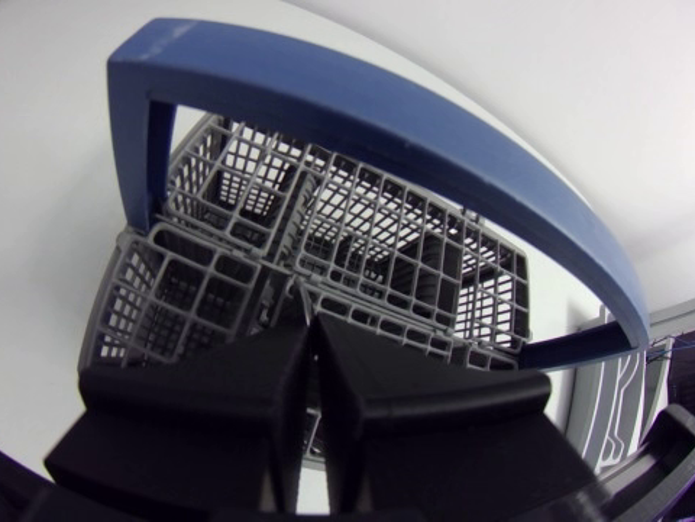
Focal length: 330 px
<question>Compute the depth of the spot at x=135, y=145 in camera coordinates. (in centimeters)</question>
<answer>approx. 6.1 centimeters</answer>
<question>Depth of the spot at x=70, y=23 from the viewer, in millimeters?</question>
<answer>approx. 215 millimeters</answer>
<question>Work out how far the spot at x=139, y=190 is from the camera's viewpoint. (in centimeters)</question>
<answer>approx. 8.0 centimeters</answer>
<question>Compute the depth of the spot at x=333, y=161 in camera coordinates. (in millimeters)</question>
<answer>approx. 158 millimeters</answer>
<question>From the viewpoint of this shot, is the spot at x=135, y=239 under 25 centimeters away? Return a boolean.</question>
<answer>true</answer>
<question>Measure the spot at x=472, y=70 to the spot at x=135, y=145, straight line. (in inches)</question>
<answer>approx. 20.7 inches</answer>
